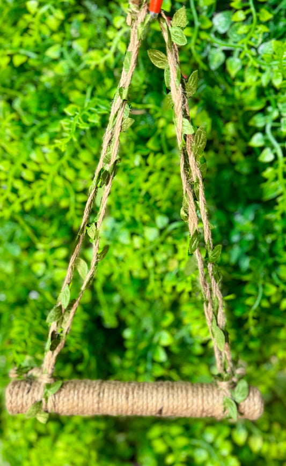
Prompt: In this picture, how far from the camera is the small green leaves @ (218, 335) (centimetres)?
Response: 37.5 cm

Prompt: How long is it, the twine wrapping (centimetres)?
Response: 22.0 cm

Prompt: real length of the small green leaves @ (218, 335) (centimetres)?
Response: 2.9 cm

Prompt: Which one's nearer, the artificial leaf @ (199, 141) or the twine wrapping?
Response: the artificial leaf

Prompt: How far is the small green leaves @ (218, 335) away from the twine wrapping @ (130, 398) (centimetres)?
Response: 9.7 cm

